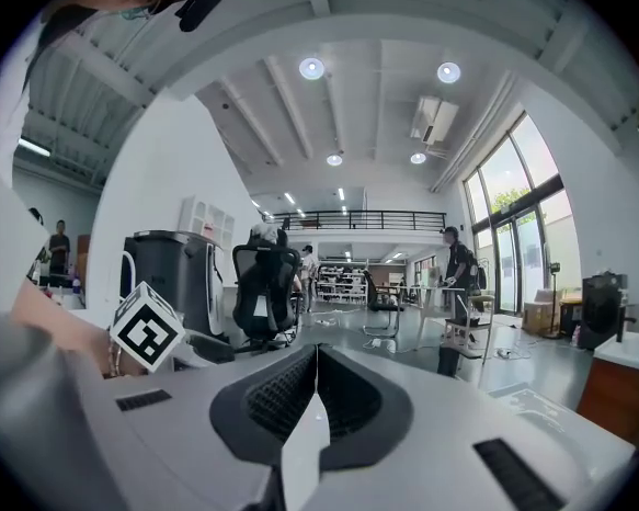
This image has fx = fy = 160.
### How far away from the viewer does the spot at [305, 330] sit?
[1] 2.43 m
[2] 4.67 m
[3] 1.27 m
1

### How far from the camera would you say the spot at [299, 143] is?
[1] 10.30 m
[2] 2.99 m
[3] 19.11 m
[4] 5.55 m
4

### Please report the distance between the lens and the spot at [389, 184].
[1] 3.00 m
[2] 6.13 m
2

